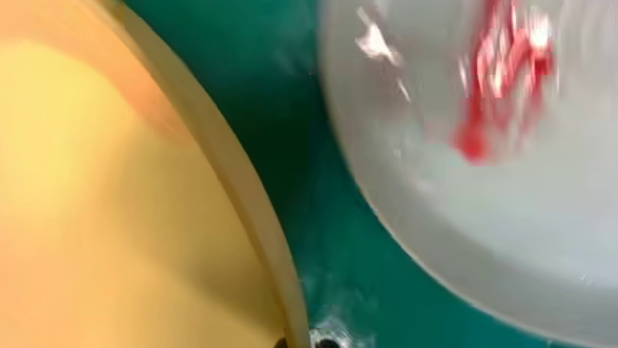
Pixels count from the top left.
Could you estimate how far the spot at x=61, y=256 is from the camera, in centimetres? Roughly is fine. Its depth is about 13 centimetres.
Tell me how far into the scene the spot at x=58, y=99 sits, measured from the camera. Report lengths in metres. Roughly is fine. It's 0.12 metres away.
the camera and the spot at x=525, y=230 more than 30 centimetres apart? No.
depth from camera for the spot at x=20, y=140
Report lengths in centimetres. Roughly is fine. The depth is 12 centimetres.
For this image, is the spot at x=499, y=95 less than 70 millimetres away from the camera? No.
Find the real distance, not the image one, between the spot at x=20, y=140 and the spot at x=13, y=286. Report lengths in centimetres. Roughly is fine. roughly 5 centimetres
